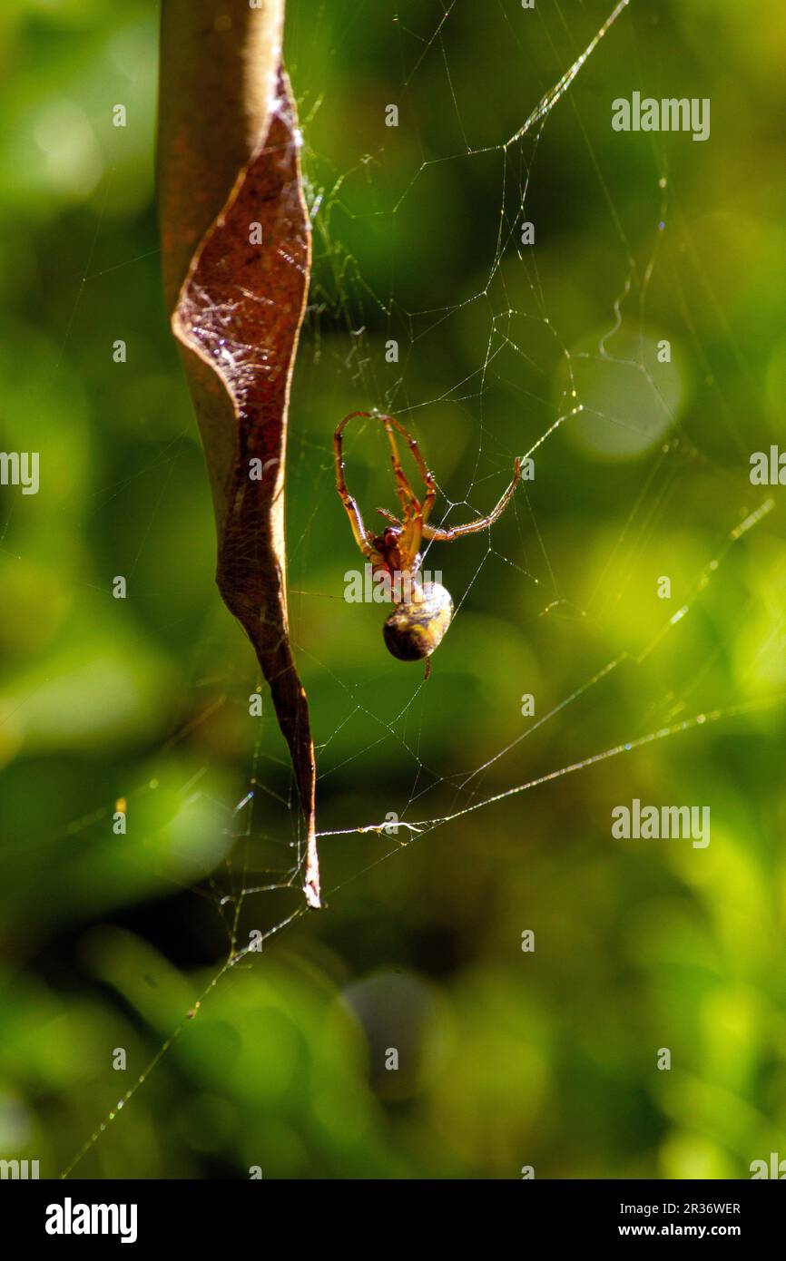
| the spider at [404, 547] longest dimension | 0.016 metres |
